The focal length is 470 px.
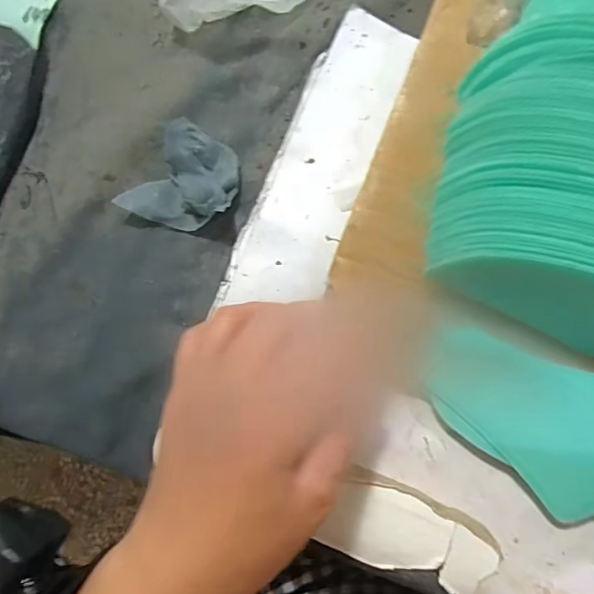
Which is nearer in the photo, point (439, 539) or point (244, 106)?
point (439, 539)

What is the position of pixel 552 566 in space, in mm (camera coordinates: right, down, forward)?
(137, 145, 251)

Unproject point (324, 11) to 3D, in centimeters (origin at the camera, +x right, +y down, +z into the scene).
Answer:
(1.7, -18.2, 29.9)

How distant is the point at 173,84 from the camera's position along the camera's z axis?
29.4 centimetres

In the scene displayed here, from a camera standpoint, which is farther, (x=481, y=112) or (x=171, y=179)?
(x=171, y=179)

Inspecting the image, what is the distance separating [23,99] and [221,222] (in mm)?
152

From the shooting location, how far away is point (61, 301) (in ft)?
0.918

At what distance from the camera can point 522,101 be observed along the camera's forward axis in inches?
8.87

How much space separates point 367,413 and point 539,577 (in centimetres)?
12.5

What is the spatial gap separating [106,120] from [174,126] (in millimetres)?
51

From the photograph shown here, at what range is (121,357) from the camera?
0.278 m

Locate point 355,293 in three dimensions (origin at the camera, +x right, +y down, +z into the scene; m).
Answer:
(0.034, -0.002, 0.270)

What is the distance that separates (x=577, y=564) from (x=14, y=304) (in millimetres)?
348

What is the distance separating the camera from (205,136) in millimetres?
283

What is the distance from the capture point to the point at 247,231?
28.2cm

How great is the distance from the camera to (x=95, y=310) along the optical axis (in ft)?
0.919

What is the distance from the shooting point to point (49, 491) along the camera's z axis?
98.3 centimetres

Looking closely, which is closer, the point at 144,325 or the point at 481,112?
the point at 481,112

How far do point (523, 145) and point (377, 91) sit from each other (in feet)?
0.355

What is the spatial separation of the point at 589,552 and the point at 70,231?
1.125ft

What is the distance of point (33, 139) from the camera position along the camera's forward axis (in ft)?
0.962
